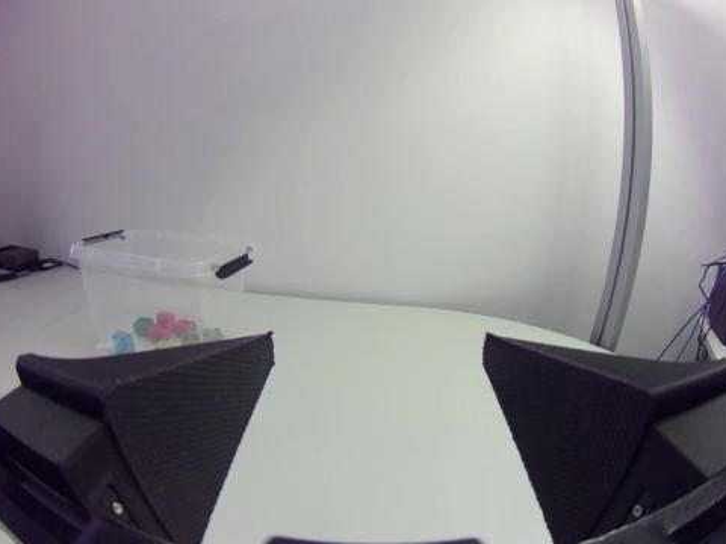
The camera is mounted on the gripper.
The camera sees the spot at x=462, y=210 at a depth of 78 centimetres.
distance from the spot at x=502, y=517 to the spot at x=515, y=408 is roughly 27 centimetres
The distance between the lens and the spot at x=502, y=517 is 25 centimetres.
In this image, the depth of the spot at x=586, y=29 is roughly 63 centimetres.
